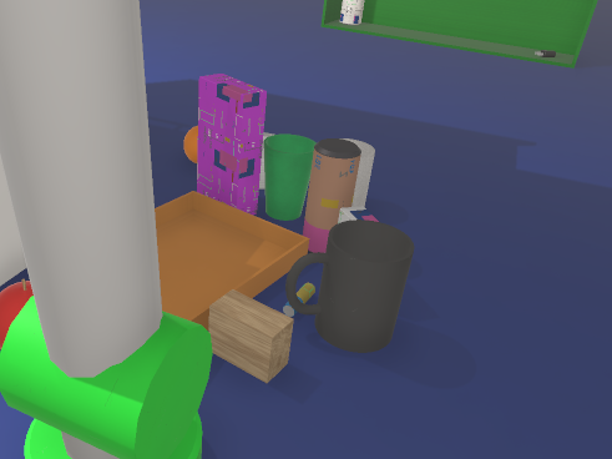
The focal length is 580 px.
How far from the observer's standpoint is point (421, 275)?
70.0cm

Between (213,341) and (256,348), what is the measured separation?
50mm

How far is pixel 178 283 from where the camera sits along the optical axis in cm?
61.8

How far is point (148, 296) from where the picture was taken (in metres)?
0.320

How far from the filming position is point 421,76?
1.547 m

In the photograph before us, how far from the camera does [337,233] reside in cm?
56.9

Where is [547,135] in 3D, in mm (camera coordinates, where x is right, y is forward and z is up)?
(474, 1217, 184)

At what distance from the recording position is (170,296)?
597 millimetres

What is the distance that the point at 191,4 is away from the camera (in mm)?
2231

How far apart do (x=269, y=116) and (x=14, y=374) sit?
879mm

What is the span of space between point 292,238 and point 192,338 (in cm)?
35.0

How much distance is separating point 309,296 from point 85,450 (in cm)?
30.7

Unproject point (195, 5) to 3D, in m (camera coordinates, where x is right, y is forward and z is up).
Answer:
(-0.426, 2.213, 0.852)

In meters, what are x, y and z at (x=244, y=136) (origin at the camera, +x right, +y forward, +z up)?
(-0.076, 0.711, 0.113)

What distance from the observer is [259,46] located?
1.688 metres

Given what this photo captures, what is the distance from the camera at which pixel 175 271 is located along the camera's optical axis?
0.638 m
